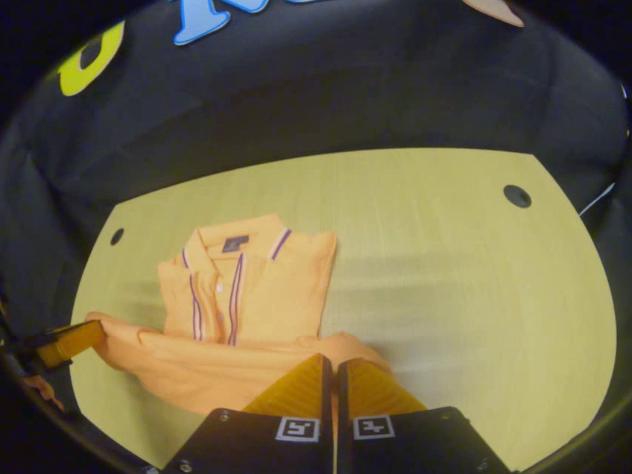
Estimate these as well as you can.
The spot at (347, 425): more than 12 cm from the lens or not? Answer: no
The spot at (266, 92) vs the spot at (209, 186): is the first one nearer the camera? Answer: yes
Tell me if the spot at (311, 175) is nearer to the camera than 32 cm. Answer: no
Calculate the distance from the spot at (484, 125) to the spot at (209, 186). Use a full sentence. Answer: The actual distance between the spot at (484, 125) and the spot at (209, 186) is close to 60.5 cm.
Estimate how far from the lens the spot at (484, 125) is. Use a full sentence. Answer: Relative to the camera, the spot at (484, 125) sits at a depth of 34.1 cm.
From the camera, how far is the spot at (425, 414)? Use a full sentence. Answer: The distance from the camera to the spot at (425, 414) comes out to 5.6 cm.
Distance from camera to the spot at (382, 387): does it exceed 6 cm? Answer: yes
